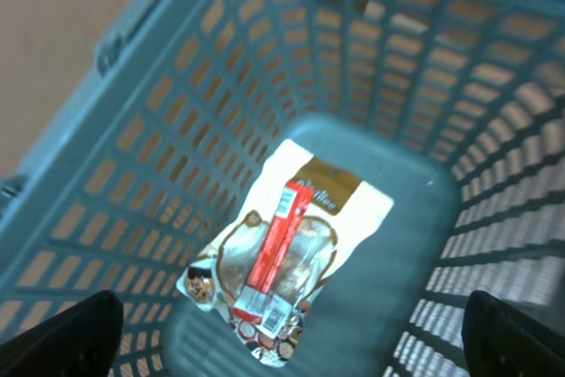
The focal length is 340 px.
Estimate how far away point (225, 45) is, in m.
0.273
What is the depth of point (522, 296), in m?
0.183
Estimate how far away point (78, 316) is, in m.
0.075
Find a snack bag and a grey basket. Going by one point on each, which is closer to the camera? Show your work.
Snack bag: at (256, 276), depth ≈ 36.1 cm
Grey basket: at (449, 95), depth ≈ 28.9 cm
Compare the depths: 28.9 < 36.1
Answer: grey basket
